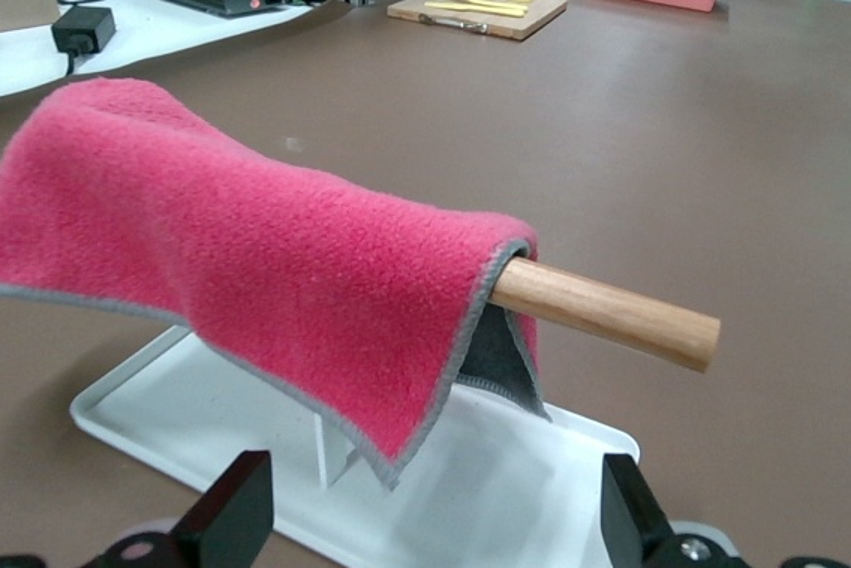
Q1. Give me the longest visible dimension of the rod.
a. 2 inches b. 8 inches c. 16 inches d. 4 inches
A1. a. 2 inches

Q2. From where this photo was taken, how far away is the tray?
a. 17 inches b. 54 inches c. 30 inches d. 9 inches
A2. d. 9 inches

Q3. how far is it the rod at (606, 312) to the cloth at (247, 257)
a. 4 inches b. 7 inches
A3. a. 4 inches

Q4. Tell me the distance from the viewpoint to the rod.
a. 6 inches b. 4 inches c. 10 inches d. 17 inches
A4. a. 6 inches

